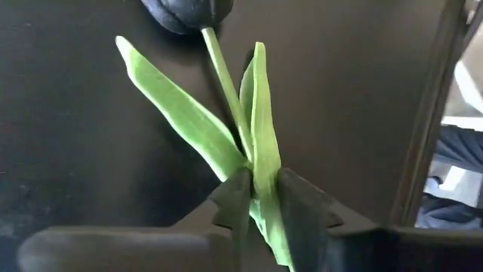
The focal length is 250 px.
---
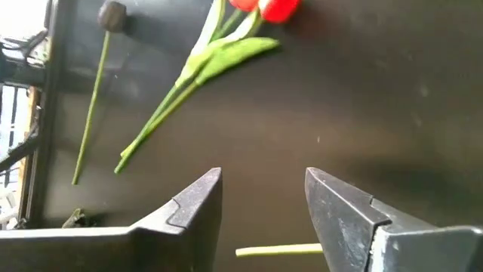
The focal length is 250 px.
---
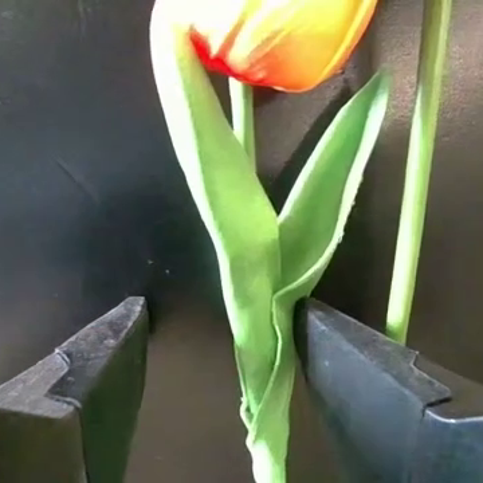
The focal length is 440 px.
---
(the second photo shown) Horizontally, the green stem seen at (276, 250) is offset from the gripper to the right.
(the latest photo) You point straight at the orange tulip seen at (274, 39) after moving 4 millimetres right and 63 millimetres up.
